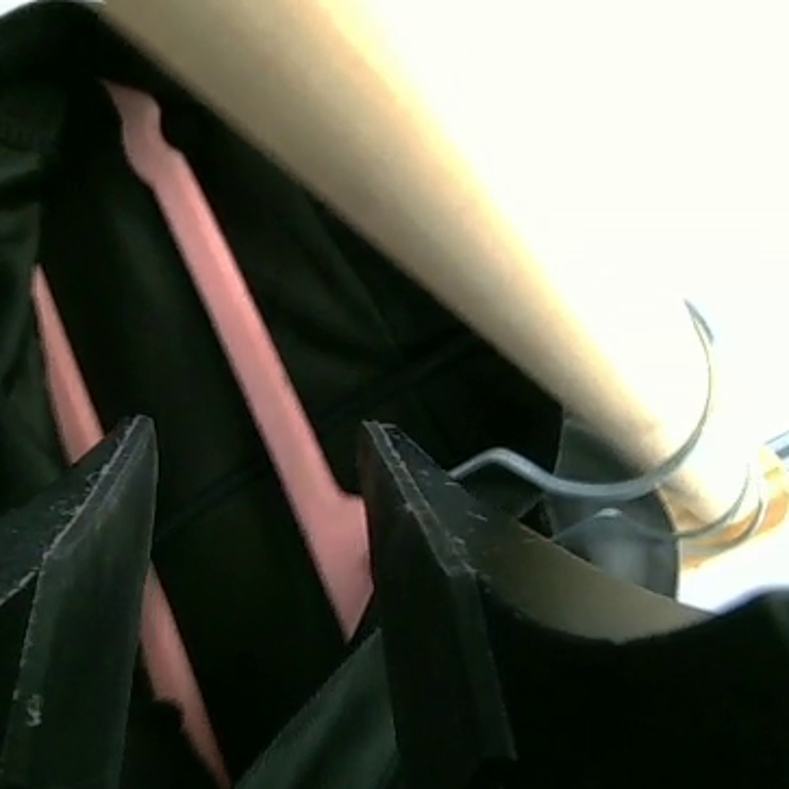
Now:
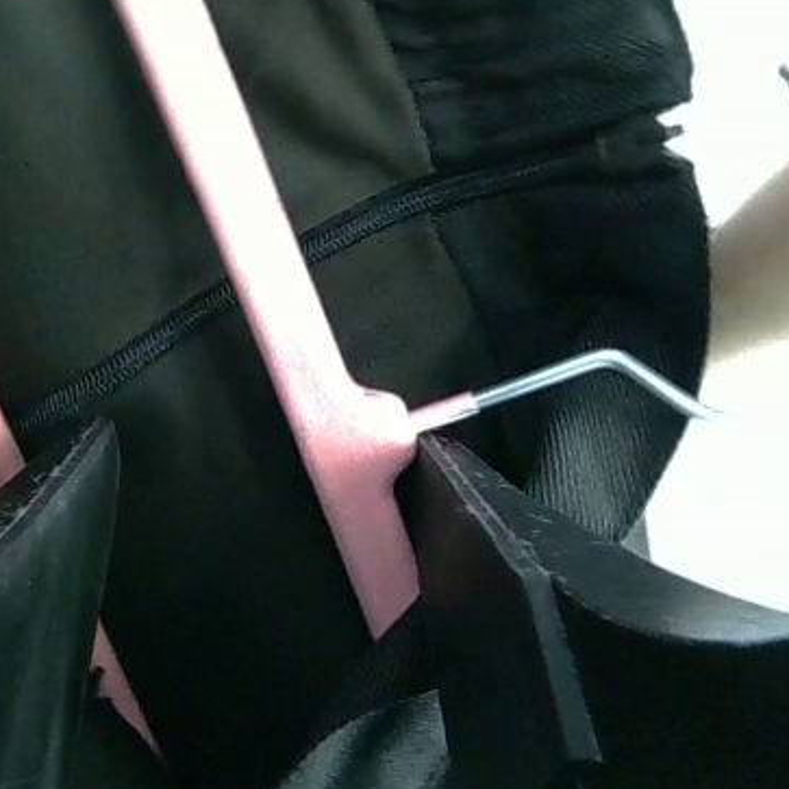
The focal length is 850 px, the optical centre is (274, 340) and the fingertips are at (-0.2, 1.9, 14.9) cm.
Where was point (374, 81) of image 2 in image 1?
[354, 303]
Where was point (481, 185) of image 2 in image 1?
[435, 363]
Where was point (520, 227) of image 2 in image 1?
[464, 387]
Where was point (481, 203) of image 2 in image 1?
[440, 376]
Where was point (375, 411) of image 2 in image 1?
[357, 510]
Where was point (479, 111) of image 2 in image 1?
[410, 312]
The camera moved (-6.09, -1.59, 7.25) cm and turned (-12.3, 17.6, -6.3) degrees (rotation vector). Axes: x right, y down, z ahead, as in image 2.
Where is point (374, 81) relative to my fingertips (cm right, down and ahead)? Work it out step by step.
In image 1: (354, 303)
Lens distortion: small
Without the rotation = (354, 303) rotated by (12.3, -17.6, 6.3) degrees = (102, 107)
Shift in x = 102 - 374 = -272 px
Pixels from centre = 102 - 274 = -172 px
Depth = (focal length × move right - pixels from centre × move ahead) / shift = (850 × (-6.09) - (-172) × 7.25) / (-272) = (-5176.5 - (-1247)) / (-272) = -3929.5 / (-272) = 14.4 cm
Right of the camera = (x - centre x) × depth / focal length = (374 - 274) × 14.4 / 850 = 1.7 cm
Down from the camera = (y - centre y) × depth / focal length = (81 - 340) × 14.4 / 850 = -4.4 cm
Offset = (right, down, depth) - fingertips = (1.7, -4.4, 14.4) - (-0.2, 1.9, 14.9) = (1.9, -6.3, -0.5) cm
Between the fingers? no
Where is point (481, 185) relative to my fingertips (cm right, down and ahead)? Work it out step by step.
In image 1: (435, 363)
Lens distortion: small
Without the rotation = (435, 363) rotated by (12.3, -17.6, 6.3) degrees = (178, 181)
Shift in x = 178 - 481 = -303 px
Pixels from centre = 178 - 274 = -96 px
Depth = (focal length × move right - pixels from centre × move ahead) / shift = (850 × (-6.09) - (-96) × 7.25) / (-303) = (-5176.5 - (-696)) / (-303) = -4480.5 / (-303) = 14.8 cm
Right of the camera = (x - centre x) × depth / focal length = (481 - 274) × 14.8 / 850 = 3.6 cm
Down from the camera = (y - centre y) × depth / focal length = (185 - 340) × 14.8 / 850 = -2.7 cm
Offset = (right, down, depth) - fingertips = (3.6, -2.7, 14.8) - (-0.2, 1.9, 14.9) = (3.8, -4.6, -0.1) cm
Between the fingers? no
